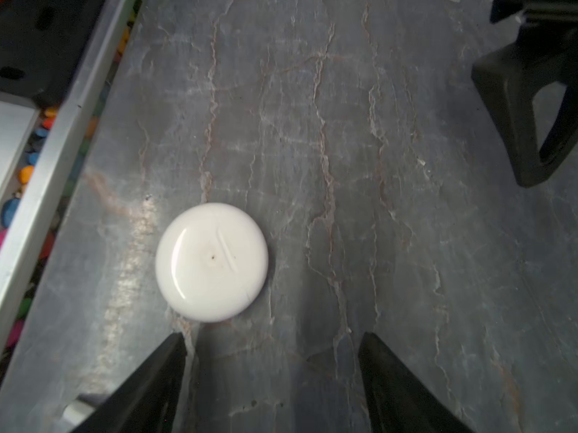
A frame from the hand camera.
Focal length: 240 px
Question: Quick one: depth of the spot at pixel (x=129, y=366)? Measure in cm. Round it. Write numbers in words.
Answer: ten centimetres

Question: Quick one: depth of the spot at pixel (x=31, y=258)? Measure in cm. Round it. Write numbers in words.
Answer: eleven centimetres

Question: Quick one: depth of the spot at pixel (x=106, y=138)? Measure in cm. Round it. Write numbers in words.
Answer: twelve centimetres

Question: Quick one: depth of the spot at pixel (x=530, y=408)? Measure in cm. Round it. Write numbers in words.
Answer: fifteen centimetres

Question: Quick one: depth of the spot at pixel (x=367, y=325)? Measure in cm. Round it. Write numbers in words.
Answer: thirteen centimetres

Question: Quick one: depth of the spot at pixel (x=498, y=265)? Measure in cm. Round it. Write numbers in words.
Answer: sixteen centimetres

